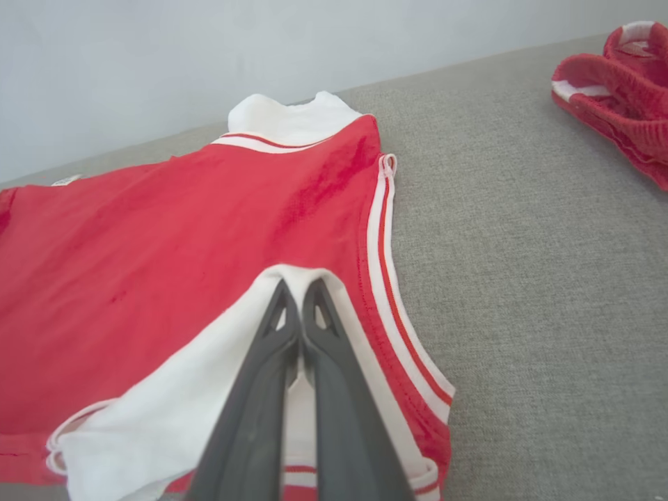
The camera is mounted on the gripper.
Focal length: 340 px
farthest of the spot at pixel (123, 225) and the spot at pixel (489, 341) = spot at pixel (123, 225)
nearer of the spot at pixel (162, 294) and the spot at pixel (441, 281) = spot at pixel (441, 281)
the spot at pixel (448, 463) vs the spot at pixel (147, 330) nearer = spot at pixel (448, 463)
